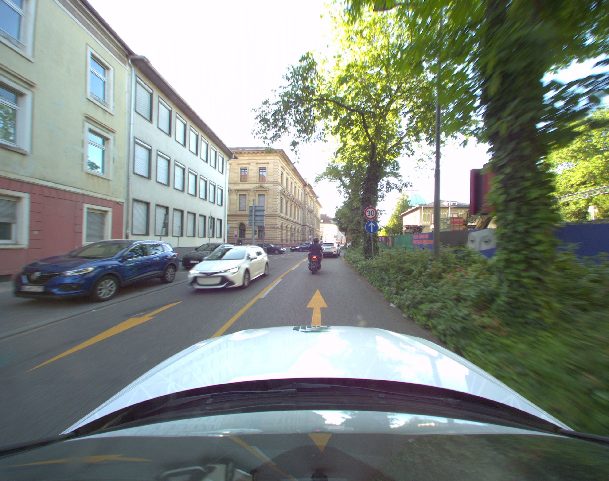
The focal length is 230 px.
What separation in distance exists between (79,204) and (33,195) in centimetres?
163

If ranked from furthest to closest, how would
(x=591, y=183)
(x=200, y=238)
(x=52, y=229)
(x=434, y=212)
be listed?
(x=591, y=183) → (x=200, y=238) → (x=52, y=229) → (x=434, y=212)

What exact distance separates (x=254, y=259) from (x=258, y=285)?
1221 millimetres

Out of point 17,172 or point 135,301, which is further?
point 17,172

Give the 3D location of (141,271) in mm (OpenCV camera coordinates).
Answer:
(-5335, 1030, 7270)

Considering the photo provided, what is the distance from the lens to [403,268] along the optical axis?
623 cm

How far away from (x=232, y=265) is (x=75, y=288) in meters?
3.73

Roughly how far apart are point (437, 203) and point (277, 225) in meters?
32.2

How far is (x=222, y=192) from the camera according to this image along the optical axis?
2501cm

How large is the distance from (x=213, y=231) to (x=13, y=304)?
59.1 feet

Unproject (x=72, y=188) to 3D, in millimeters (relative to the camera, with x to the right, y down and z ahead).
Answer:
(-9815, -2077, 9477)

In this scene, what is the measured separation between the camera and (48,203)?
8669 millimetres

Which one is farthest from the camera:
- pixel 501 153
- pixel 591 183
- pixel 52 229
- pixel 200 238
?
pixel 591 183

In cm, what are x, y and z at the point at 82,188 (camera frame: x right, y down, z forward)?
(-992, -219, 1000)

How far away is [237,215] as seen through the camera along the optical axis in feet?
125

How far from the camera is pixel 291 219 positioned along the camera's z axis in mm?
47445

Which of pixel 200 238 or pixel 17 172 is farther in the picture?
pixel 200 238

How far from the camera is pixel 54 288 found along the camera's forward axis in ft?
17.6

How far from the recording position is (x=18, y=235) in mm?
7942

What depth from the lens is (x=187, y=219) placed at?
59.8 ft

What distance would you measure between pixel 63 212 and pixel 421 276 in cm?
1331

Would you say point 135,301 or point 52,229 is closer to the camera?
point 135,301

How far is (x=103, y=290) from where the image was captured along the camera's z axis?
6.06 m
